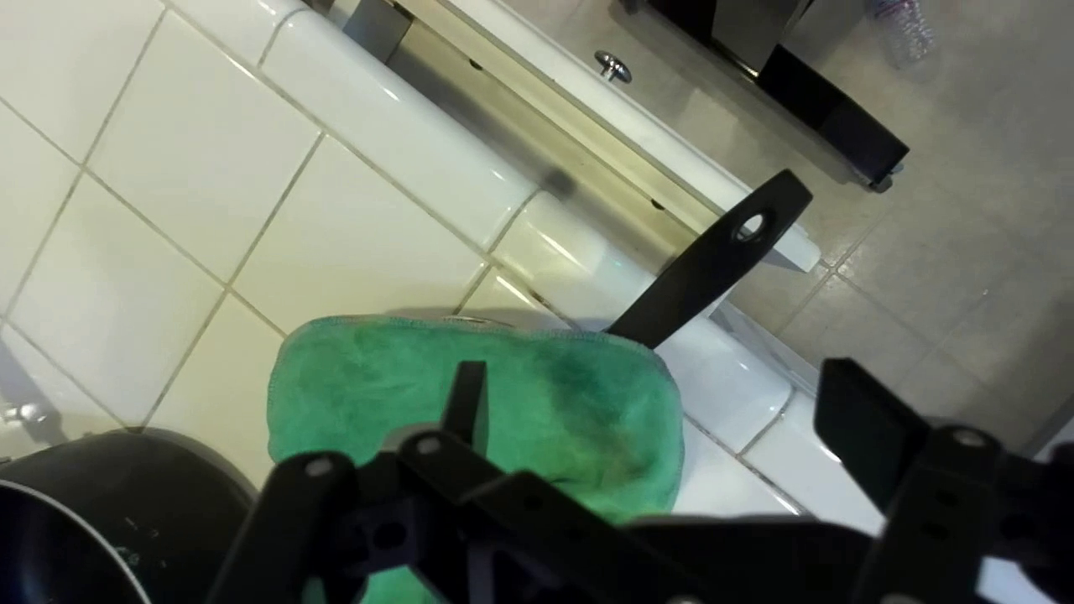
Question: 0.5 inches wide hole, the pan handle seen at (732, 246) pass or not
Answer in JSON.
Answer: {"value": false}

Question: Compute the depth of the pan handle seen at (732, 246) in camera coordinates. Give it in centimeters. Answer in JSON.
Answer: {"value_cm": 23.9}

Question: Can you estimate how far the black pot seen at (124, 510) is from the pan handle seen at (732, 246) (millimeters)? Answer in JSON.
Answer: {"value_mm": 298}

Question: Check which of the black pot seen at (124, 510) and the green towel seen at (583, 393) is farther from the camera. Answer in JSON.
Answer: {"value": "black pot"}

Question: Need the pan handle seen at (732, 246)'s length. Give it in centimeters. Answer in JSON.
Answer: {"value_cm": 8.9}

